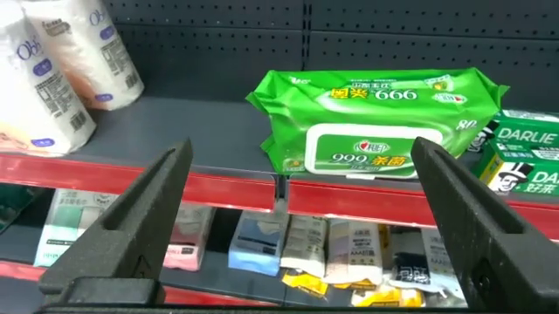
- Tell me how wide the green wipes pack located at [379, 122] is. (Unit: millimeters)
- Approx. 109 mm
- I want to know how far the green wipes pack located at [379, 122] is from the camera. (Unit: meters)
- Approx. 0.252 m
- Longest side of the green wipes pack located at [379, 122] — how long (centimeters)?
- Approx. 18.9 cm
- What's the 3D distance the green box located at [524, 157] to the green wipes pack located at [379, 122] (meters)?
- Approx. 0.151 m
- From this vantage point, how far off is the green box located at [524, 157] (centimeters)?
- Approx. 27.2 cm
